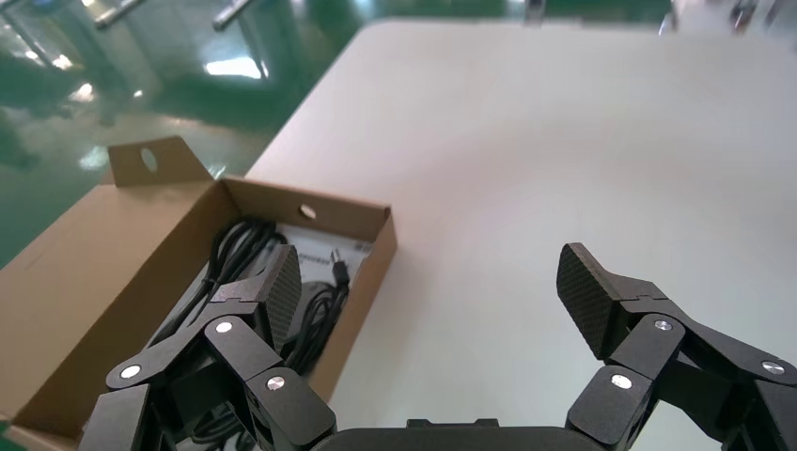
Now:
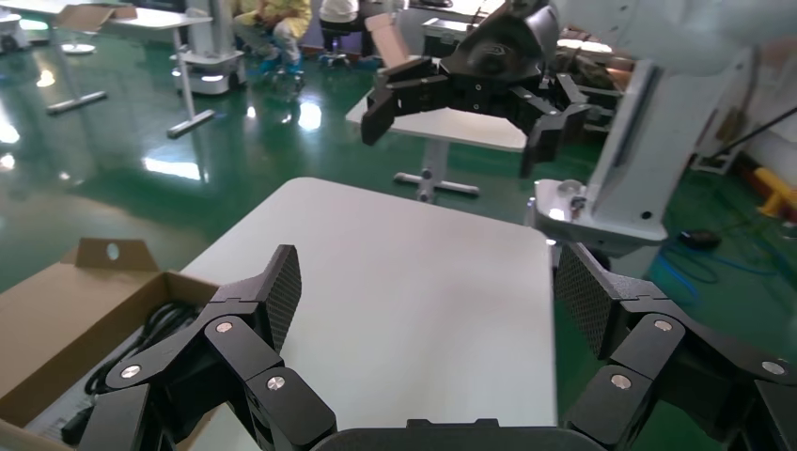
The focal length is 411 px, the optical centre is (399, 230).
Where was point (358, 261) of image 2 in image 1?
[487, 126]
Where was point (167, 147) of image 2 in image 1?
[217, 42]
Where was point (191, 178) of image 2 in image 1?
[252, 76]
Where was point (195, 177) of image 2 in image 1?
[256, 74]
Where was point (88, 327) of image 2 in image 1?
[135, 272]
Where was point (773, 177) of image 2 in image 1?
out of view
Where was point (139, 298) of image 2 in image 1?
[195, 221]
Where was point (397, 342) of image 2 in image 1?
[582, 243]
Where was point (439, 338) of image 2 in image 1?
[651, 230]
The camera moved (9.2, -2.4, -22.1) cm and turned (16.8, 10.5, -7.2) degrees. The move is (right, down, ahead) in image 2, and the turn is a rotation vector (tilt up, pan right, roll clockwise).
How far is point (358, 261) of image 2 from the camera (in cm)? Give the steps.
In image 1: (487, 126)
Lens distortion: small
Without the rotation = (487, 126) rotated by (-16.8, -10.5, 7.2) degrees = (413, 256)
Disparity in x = 413 − 358 = 55 px
Pixels from centre = 413 − 399 = 14 px
Depth = (focal length × move right − pixels from centre × move ahead) ÷ disparity = (411 × 9.2 − 14 × (-22.1)) ÷ 55 = (3781.2 − (-309.4)) ÷ 55 = 4090.6 ÷ 55 = 74.4 cm
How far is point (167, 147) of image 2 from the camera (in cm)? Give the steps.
In image 1: (217, 42)
Lens distortion: small
Without the rotation = (217, 42) rotated by (-16.8, -10.5, 7.2) degrees = (160, 138)
Disparity in y = 138 − 147 = -9 px, too small to triangulate
Depth ≈ 273.4 cm
